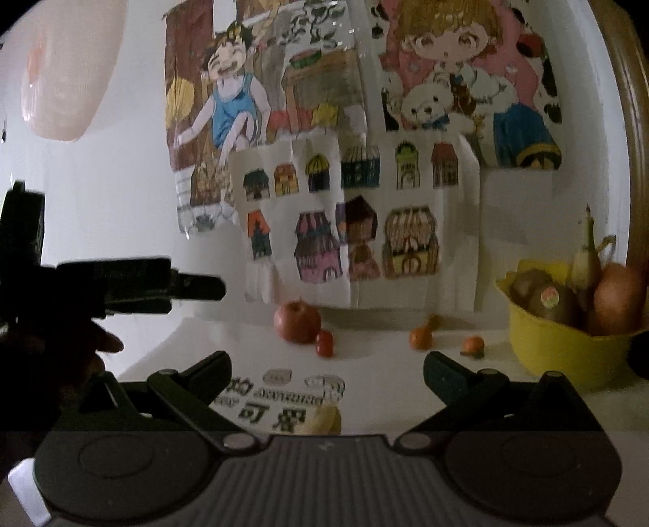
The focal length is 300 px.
How about the apple at pixel x=297, y=322, does it exceed 0.031 m across?
Answer:
Yes
Is the apple at pixel x=297, y=322 or the yellowish fruit at pixel x=324, y=419 the nearer one?
Answer:
The yellowish fruit
In terms of depth, which comes first from the camera: the bowl at pixel x=559, y=360 or the orange fruits at pixel x=421, y=337?
Answer:
The bowl
What's the camera's distance to the tomato at pixel x=324, y=344?
Answer:
0.406 m
